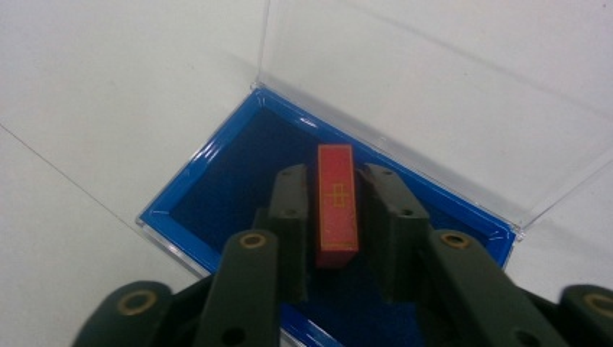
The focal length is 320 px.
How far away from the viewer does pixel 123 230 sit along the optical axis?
0.473ft

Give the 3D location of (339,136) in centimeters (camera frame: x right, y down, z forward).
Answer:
(1.5, -1.7, 14.4)

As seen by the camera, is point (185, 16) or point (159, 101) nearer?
point (159, 101)

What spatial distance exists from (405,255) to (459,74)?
0.15m

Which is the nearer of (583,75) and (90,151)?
(90,151)

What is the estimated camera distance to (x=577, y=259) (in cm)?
14.0

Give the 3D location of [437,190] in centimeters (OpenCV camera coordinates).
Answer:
(5.6, 0.7, 13.3)

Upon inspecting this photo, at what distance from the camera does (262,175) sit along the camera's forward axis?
13.9 cm

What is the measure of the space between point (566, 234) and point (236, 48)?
0.20 meters

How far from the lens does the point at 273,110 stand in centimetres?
15.2

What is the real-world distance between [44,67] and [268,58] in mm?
132

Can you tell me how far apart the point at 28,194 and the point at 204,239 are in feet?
0.32

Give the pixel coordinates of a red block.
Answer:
(336,207)

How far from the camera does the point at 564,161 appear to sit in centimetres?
15.9

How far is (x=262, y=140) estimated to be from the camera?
14.6 cm

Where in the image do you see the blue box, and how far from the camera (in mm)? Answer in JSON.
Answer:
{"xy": [210, 180], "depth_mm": 138}

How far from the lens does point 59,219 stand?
0.15 meters

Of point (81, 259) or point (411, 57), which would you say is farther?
point (411, 57)

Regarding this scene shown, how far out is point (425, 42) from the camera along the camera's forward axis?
191 mm
